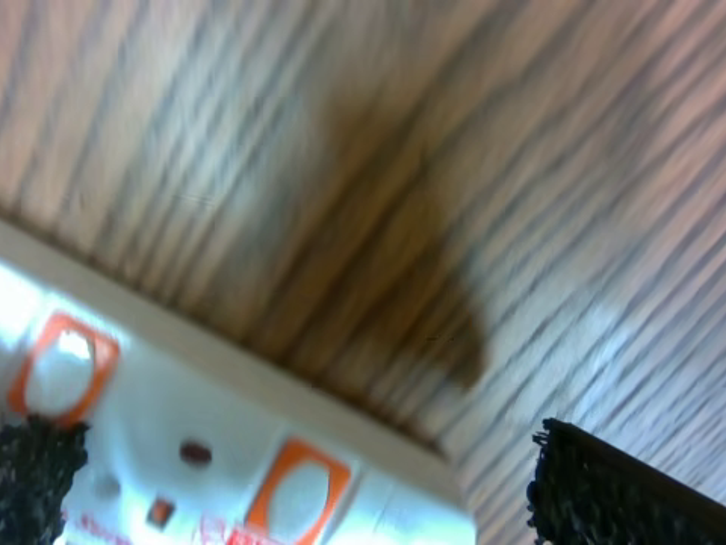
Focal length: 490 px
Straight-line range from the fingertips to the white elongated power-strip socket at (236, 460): 0.015 meters.
